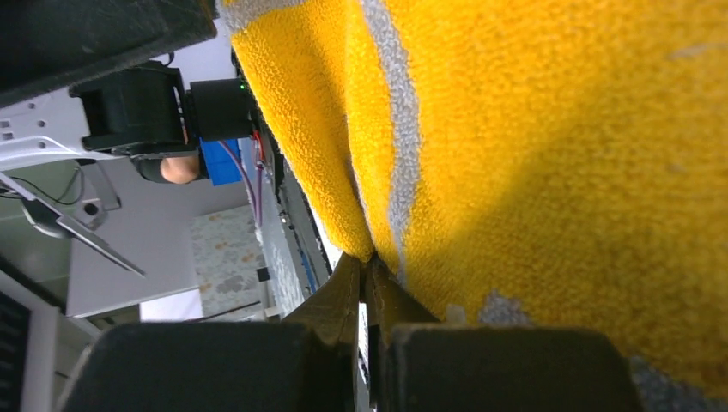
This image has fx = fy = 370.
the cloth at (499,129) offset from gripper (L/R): Right 3 centimetres.
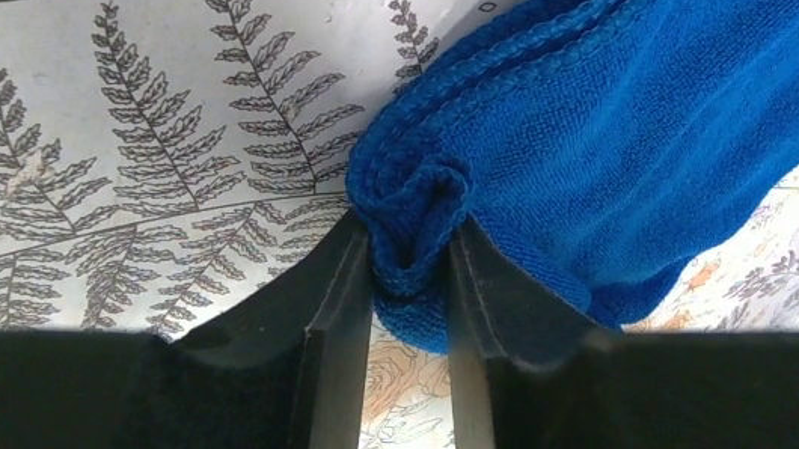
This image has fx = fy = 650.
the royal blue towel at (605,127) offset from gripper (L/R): Right 5 centimetres.
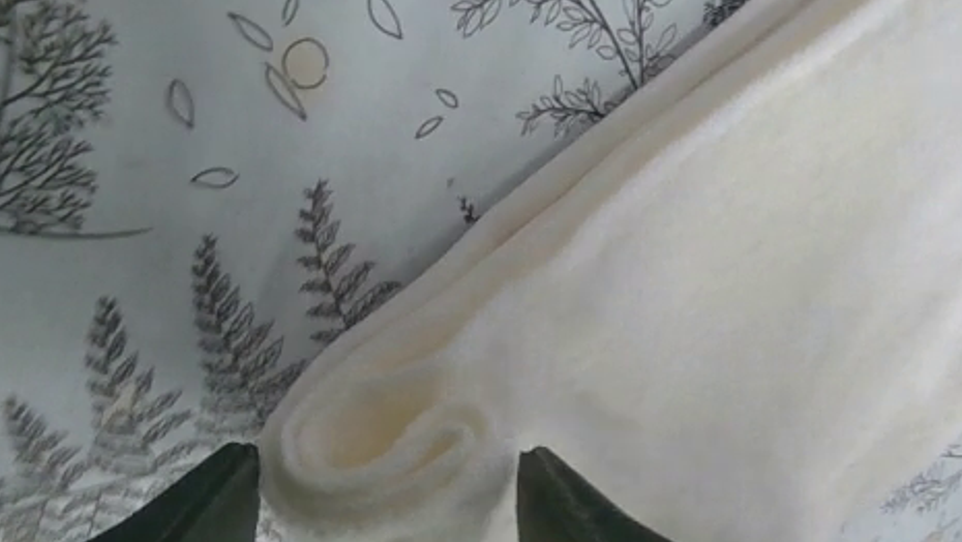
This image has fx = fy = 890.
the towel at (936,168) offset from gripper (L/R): Right 13 centimetres.
